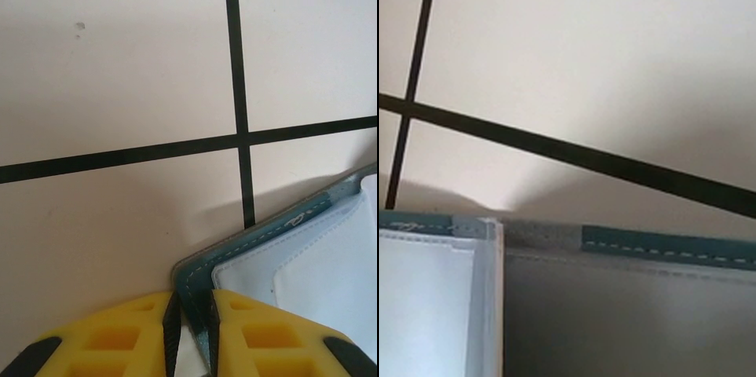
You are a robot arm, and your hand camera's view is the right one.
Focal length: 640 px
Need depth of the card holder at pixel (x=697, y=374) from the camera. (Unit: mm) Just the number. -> 91
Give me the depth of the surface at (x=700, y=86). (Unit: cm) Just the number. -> 10.8
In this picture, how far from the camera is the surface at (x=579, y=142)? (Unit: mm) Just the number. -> 123
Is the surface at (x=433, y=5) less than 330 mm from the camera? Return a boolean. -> True
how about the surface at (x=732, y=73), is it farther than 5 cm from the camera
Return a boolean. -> True
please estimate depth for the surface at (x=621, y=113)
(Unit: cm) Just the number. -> 11.8
